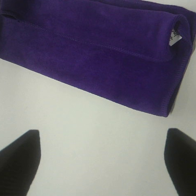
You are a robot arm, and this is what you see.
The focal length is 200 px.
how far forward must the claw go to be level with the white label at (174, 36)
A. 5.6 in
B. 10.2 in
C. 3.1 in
A
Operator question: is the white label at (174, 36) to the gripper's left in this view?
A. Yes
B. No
B
